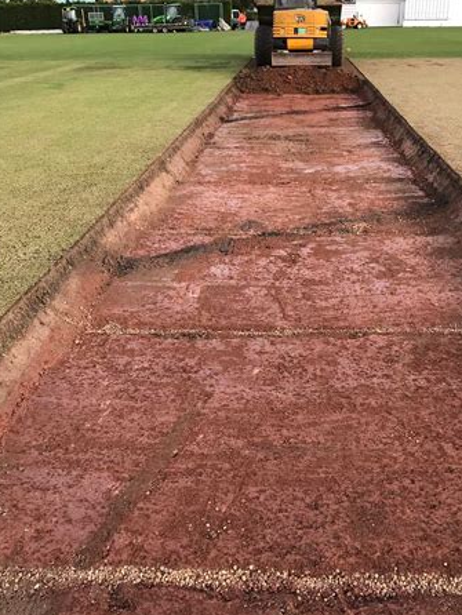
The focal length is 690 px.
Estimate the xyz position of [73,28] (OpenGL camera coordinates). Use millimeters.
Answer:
(-10636, 18939, -48404)

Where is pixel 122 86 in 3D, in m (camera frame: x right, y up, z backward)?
(-2.27, 4.63, -14.82)

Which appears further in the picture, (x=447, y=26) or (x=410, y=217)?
(x=447, y=26)

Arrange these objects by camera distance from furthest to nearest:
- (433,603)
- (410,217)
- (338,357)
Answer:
1. (410,217)
2. (338,357)
3. (433,603)

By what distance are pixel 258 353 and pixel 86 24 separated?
51.1 meters

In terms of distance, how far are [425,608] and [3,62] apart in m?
23.3

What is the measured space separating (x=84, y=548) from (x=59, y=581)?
0.16 metres

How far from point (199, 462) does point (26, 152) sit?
20.7 feet

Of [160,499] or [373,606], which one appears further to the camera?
[160,499]

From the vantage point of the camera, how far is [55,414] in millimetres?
3305

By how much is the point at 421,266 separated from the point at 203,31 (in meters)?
49.5

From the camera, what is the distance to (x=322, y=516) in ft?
8.25

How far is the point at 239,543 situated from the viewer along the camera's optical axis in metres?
2.40

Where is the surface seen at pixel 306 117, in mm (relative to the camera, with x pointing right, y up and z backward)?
(1348, 3345, -12278)

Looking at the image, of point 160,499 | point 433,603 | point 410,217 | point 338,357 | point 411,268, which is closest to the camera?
point 433,603

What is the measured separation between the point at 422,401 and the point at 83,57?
23047 millimetres

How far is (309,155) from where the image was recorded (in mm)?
8991

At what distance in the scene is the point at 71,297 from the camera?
4.45m

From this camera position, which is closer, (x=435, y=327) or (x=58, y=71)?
(x=435, y=327)

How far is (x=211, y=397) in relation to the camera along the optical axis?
133 inches

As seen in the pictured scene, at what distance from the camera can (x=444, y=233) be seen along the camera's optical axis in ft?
18.8

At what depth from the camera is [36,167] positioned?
742cm

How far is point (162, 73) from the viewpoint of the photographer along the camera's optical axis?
17.3 metres
